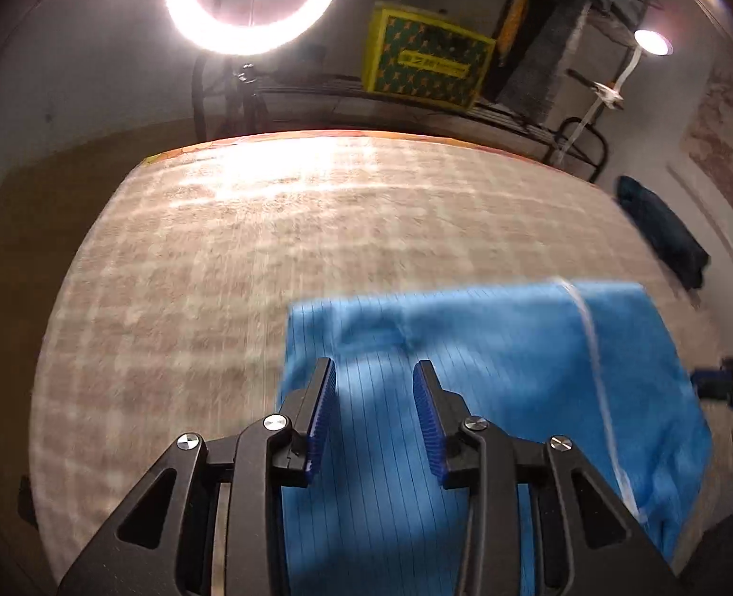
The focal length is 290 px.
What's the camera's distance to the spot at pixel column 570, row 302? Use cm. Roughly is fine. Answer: 16 cm
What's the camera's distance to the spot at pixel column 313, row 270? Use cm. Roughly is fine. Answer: 20 cm
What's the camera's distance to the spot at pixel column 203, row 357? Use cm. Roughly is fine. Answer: 16 cm
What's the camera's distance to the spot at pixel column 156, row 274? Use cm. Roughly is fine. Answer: 19 cm
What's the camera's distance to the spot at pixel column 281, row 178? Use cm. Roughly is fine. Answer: 26 cm
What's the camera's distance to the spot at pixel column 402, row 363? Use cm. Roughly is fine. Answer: 16 cm
